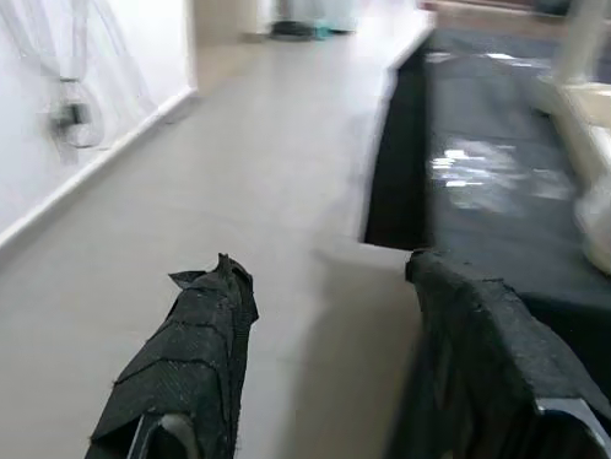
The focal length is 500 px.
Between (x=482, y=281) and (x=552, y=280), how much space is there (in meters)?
0.246

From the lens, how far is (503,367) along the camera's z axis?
6.7 cm

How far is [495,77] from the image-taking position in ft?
2.221

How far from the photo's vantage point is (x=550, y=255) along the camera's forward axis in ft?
1.055

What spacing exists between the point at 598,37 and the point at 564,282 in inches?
14.43

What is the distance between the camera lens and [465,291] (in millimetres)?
80

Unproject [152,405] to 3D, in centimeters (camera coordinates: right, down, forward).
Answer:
(-1.9, 2.2, 6.1)

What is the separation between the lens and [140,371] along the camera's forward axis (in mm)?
67

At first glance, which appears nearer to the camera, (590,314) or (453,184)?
(590,314)

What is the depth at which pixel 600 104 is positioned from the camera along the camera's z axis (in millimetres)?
529

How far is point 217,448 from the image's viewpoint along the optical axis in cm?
6.8

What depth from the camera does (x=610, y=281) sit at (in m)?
0.305

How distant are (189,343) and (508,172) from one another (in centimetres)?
40.9

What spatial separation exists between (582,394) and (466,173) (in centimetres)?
37.7

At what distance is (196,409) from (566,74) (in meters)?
0.614

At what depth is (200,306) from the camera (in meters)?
0.081

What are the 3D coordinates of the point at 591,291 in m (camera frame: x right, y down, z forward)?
(0.169, 0.037, 0.293)

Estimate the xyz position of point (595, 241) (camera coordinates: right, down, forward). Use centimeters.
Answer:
(19.1, 0.8, 32.7)
